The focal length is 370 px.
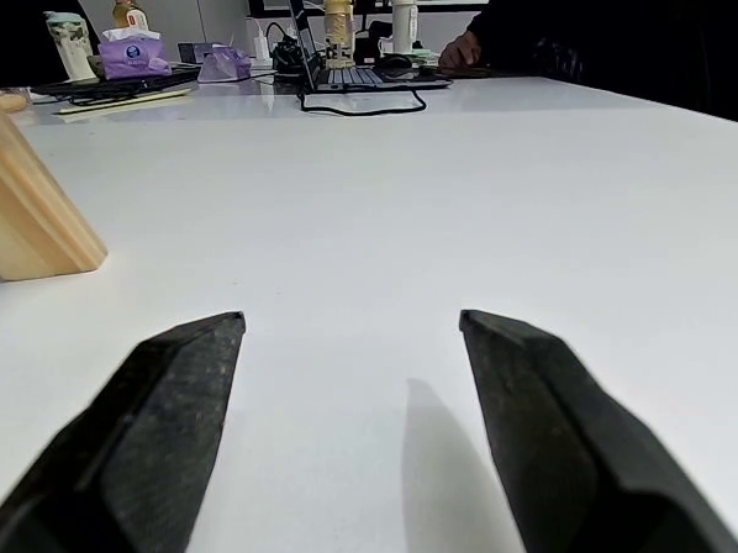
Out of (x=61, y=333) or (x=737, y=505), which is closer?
(x=737, y=505)

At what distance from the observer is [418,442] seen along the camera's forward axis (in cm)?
10.7

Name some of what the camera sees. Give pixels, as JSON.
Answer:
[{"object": "laptop", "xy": [349, 77]}]

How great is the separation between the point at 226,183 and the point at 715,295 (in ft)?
0.979

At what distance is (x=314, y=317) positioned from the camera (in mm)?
156

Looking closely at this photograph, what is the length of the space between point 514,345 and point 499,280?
0.109m

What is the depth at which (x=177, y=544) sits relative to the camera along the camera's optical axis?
0.063 metres

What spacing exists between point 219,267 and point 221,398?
115 mm

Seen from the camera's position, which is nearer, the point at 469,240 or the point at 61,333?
the point at 61,333

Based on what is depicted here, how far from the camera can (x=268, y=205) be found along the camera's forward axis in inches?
9.89

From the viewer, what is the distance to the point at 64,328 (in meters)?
0.153

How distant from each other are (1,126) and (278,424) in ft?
0.535

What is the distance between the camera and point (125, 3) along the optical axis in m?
0.781

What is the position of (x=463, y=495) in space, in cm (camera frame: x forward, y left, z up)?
(9.4, -2.4, -5.7)

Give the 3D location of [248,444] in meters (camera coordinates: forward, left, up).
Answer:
(0.107, 0.035, -0.050)

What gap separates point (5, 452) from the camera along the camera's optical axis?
10.5 cm

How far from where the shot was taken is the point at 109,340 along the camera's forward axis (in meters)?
0.147

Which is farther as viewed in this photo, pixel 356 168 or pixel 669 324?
pixel 356 168
